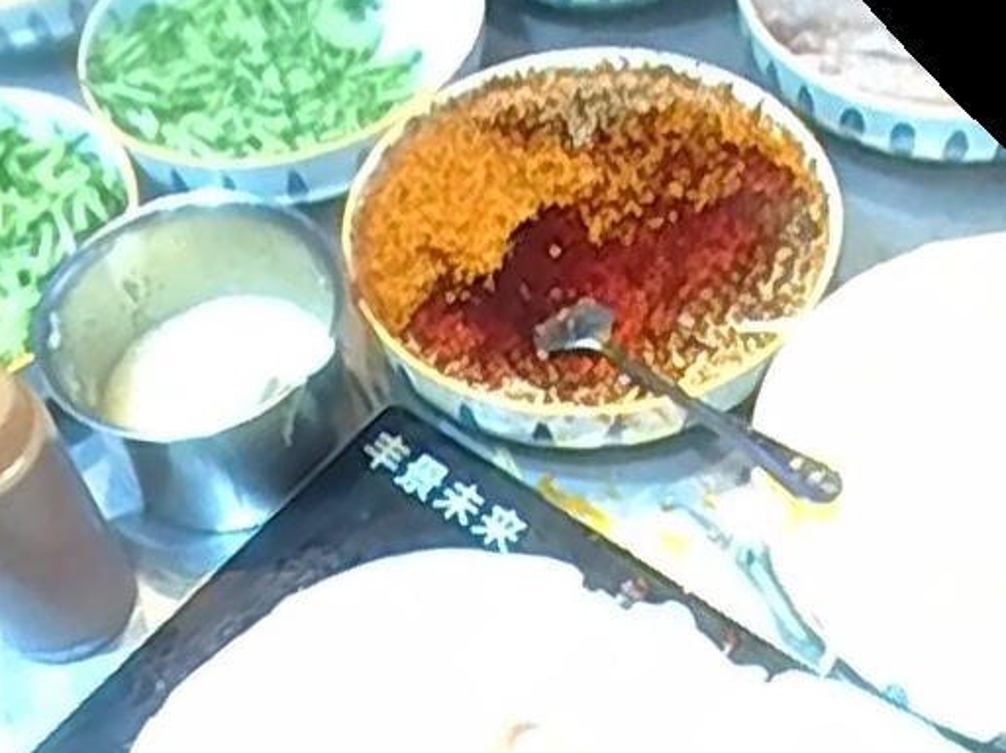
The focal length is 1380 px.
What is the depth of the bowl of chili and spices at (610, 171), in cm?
67.5
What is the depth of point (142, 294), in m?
0.61
